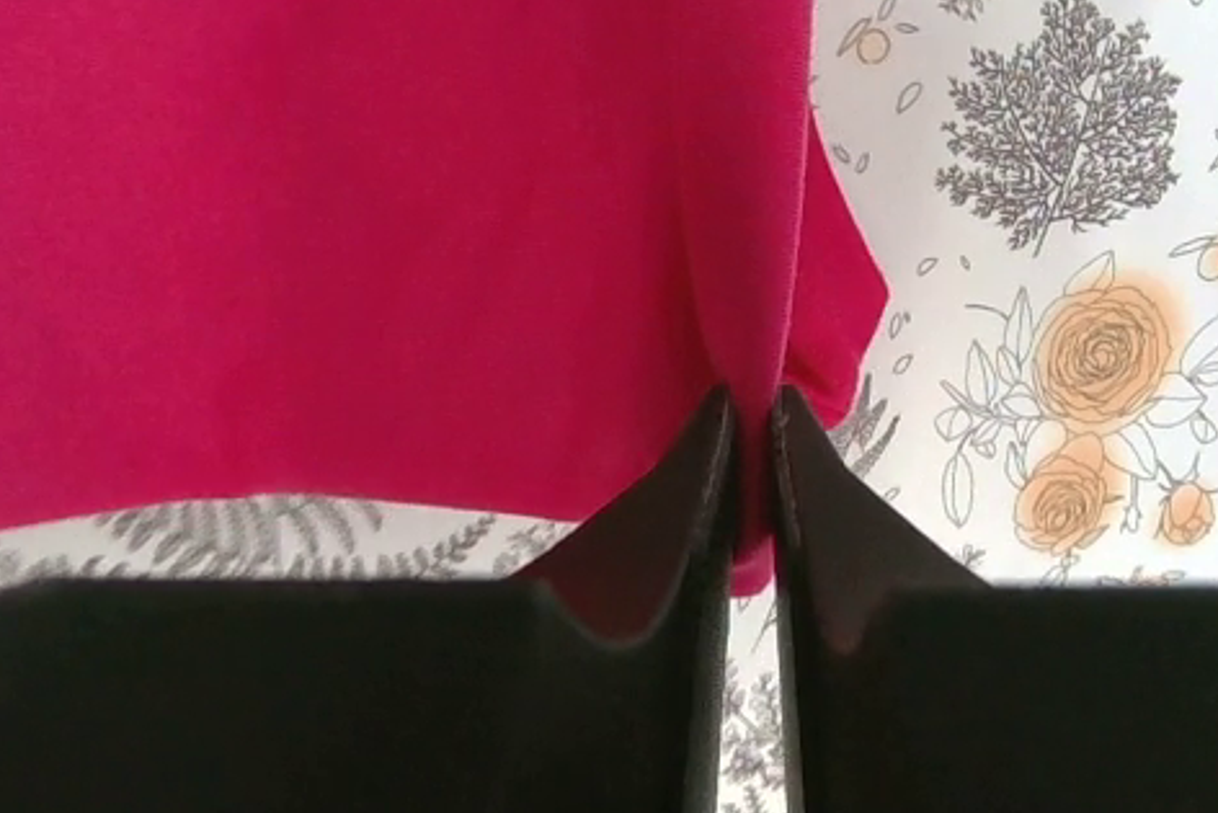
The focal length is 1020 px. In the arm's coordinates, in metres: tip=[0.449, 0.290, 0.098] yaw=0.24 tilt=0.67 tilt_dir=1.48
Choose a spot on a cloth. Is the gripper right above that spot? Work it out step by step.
Cloth: pixel (380, 163)
Going straight down, the gripper lands at: (703, 334)
Gap right in the picture ≈ -0.054 m
Gap up in the picture ≈ 0.031 m
Picture right, in the arm's axes = (cos(yaw), sin(yaw)) = (cos(0.24), sin(0.24)) = (0.971, 0.238)
Picture up, in the arm's axes = (-sin(yaw), cos(yaw)) = (-0.238, 0.971)
Move = gap right × picture right + gap up × picture up = -0.054 × (0.971, 0.238) + 0.031 × (-0.238, 0.971) = (-0.060, 0.017) m
Goal = tip + move = (0.449, 0.290) + (-0.060, 0.017) = (0.389, 0.307) m
Length of the move = √((-0.060)² + 0.017²) = 0.062 m
Lined up (within 0.02 m)? 0.062 ≥ 0.02, so no
